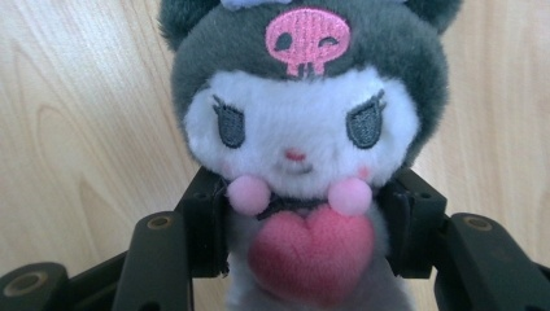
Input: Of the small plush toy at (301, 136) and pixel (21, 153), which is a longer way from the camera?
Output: Pixel (21, 153)
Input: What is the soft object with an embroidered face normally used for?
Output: Play, cuddling or decoration
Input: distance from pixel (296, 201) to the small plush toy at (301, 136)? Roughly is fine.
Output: 2 cm
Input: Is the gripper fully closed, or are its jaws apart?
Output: Jaws apart
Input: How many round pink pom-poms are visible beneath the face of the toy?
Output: Two
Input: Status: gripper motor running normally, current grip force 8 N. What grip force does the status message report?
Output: 8 N
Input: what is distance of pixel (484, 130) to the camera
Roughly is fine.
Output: 14 cm
